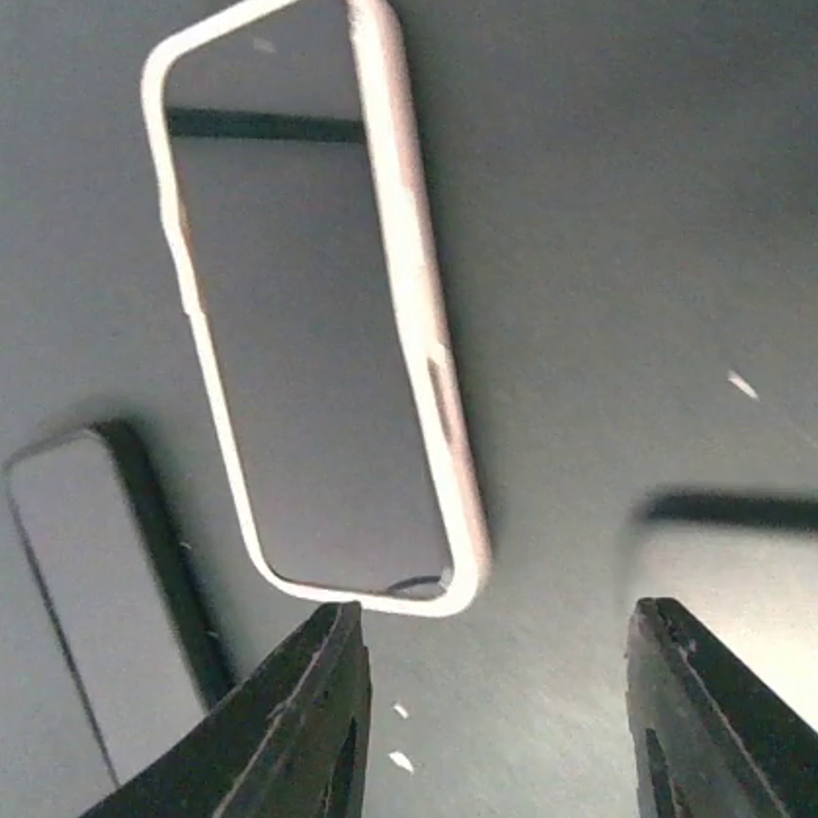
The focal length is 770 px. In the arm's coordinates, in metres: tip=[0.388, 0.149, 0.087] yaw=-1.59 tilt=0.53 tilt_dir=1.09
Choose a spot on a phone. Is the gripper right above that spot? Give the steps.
Phone: at (278, 112)
Going straight down, the gripper lands at: (669, 456)
Gap right in the picture ~ -0.098 m
Gap up in the picture ~ 0.076 m
Picture right, in the arm's axes = (cos(yaw), sin(yaw)) = (cos(-1.59), sin(-1.59)) = (-0.019, -1.000)
Picture up, in the arm's axes = (-sin(yaw), cos(yaw)) = (1.000, -0.019)
Move = gap right * picture right + gap up * picture up = -0.098 * (-0.019, -1.000) + 0.076 * (1.000, -0.019) = (0.078, 0.097) m
New position = tip + move = (0.388, 0.149) + (0.078, 0.097) = (0.466, 0.246) m
Distance to move = sqrt(0.078**2 + 0.097**2) = 0.124 m
Lined up (within 0.02 m)? 0.124 >= 0.02, so no
